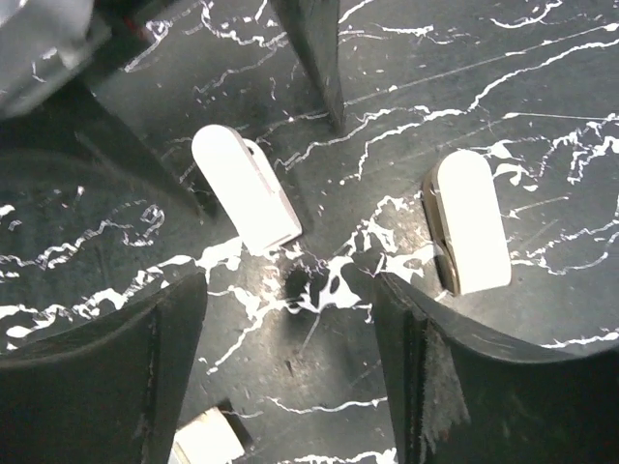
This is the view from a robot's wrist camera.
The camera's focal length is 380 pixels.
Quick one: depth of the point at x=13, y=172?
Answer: The depth is 124 millimetres.
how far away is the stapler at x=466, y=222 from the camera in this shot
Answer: The depth is 162 millimetres.
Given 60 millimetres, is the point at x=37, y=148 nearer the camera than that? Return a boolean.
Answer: False
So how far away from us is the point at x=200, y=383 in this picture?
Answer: That's 216 millimetres.
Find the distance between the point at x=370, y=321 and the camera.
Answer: Maybe 202 millimetres.
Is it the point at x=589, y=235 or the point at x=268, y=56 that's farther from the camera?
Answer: Looks like the point at x=268, y=56.
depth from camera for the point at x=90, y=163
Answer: 144 millimetres, roughly.
